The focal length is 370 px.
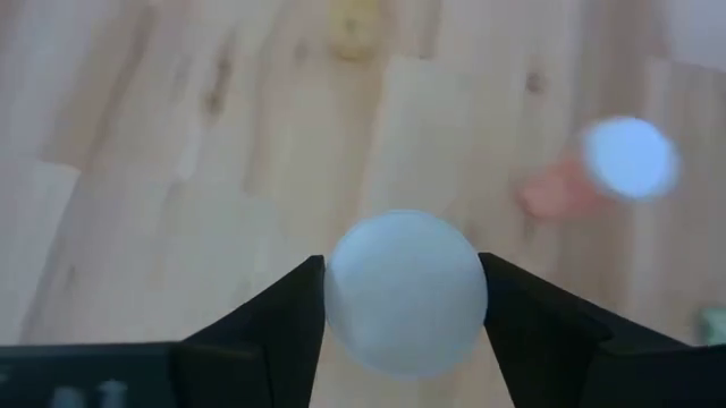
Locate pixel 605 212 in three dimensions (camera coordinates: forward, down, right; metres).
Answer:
(0.173, 0.002, 0.113)

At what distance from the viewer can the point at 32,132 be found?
180mm

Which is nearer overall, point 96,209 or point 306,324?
point 306,324

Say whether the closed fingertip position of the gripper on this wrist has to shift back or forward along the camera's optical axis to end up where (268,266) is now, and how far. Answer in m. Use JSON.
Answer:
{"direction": "forward", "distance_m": 0.059}

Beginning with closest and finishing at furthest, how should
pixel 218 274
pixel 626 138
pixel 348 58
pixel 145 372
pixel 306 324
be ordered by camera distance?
pixel 145 372 → pixel 306 324 → pixel 626 138 → pixel 218 274 → pixel 348 58

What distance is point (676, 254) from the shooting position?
17.0cm

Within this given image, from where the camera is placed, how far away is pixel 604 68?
18.7 cm

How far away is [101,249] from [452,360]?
0.17 meters

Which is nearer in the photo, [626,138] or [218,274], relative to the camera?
[626,138]

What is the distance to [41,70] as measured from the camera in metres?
0.19

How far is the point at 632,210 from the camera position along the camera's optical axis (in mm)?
173

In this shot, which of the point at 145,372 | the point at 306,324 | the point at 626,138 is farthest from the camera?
the point at 626,138

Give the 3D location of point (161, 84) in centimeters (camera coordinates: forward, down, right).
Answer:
(18.5, -6.3, -10.4)

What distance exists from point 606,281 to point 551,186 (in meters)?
0.05

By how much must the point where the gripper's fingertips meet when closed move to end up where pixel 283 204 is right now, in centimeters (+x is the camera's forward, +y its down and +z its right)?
(6.4, -2.1, -5.0)

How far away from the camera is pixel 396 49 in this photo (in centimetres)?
18.9

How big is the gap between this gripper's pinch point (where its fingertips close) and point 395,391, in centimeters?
7.8

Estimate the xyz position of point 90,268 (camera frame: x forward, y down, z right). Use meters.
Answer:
(0.168, 0.028, -0.128)

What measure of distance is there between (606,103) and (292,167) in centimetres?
16.0

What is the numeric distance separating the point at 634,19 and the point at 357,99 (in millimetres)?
154

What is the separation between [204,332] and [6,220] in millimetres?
179

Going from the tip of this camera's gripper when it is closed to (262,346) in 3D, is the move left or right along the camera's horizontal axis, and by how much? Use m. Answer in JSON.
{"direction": "left", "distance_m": 0.027}

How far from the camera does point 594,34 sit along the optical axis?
191 millimetres

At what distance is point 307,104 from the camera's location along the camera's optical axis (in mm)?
183

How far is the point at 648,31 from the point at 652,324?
0.491 feet

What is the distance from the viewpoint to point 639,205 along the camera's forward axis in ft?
0.57
